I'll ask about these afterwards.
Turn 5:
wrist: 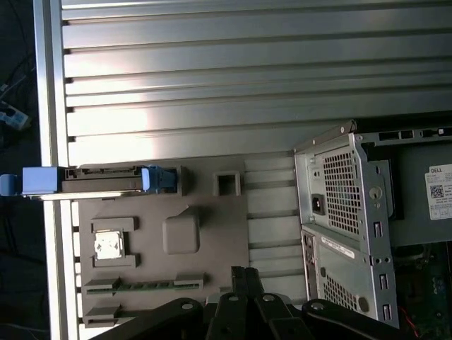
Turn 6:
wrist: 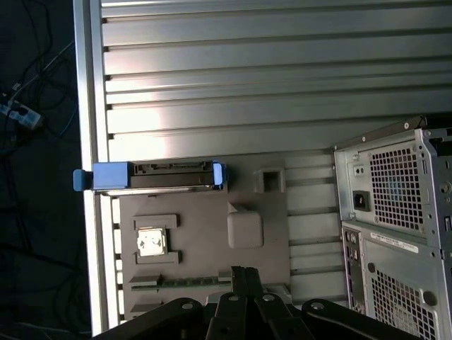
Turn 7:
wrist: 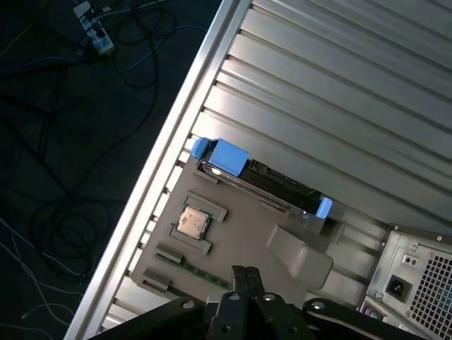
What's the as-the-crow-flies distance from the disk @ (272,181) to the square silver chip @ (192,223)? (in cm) They're about 16.3cm apart.
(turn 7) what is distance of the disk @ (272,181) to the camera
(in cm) Maybe 22.1cm.
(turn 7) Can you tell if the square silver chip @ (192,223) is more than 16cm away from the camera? yes
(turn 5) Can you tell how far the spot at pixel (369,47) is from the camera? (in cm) I'd say 38.4cm.
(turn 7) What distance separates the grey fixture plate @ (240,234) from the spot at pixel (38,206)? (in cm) approx 114.0cm
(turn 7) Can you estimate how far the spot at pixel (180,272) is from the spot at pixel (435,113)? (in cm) Straight line: 41.1cm.
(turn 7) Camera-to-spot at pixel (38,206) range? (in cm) Its depth is about 116.7cm.
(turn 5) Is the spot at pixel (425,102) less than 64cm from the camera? yes
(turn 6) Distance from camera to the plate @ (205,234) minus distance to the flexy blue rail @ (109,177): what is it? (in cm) 15.1cm more distance.
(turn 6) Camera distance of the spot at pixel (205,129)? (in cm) Roughly 37.6cm.
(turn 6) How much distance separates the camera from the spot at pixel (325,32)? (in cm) Approximately 38.4cm.
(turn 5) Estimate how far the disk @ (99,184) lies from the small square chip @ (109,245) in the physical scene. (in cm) Around 16.2cm.
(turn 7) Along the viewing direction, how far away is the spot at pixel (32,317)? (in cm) About 117.6cm.
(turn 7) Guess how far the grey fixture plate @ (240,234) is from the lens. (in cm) The camera is 36.4cm from the grey fixture plate @ (240,234).
